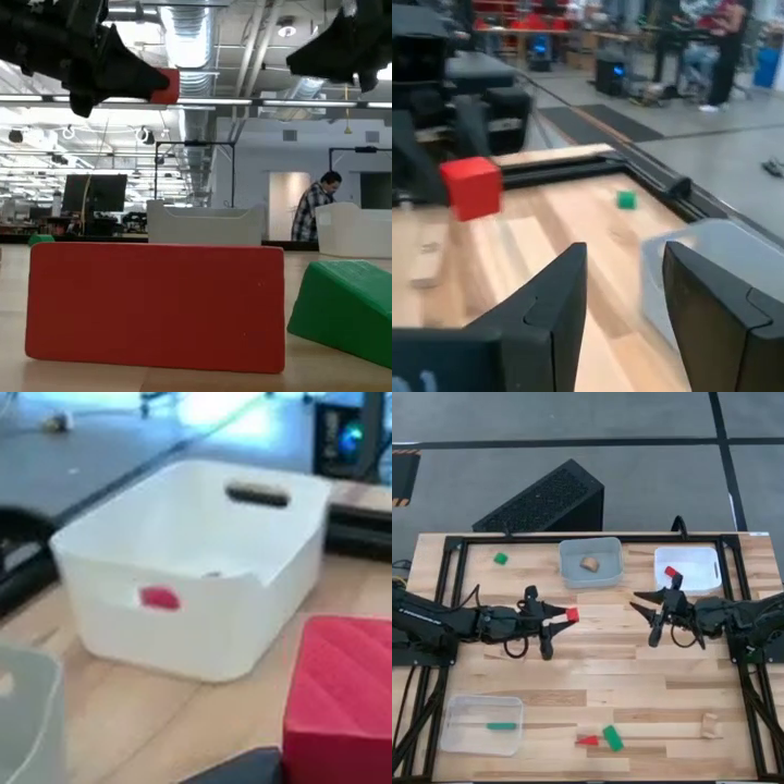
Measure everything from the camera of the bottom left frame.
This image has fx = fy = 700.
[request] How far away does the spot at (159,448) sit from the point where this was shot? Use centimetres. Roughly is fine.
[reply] The depth is 352 cm.
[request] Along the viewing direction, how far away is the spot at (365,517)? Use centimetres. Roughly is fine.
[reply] 65 cm.
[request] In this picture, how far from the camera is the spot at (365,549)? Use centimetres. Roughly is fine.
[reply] Maybe 61 cm.
